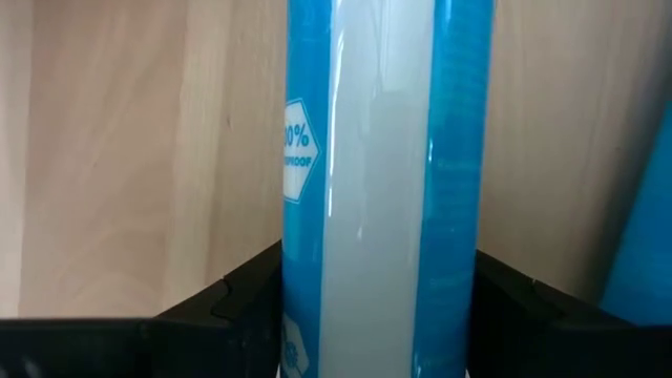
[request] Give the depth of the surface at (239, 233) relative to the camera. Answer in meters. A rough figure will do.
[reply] 0.10 meters
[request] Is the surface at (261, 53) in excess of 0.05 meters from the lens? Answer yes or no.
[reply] yes
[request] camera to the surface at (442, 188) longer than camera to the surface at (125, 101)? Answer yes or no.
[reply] no
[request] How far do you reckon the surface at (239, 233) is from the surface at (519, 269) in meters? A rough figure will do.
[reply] 0.09 meters
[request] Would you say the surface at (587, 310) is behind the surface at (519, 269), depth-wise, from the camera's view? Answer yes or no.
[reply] no
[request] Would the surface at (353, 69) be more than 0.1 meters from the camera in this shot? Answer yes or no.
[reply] no
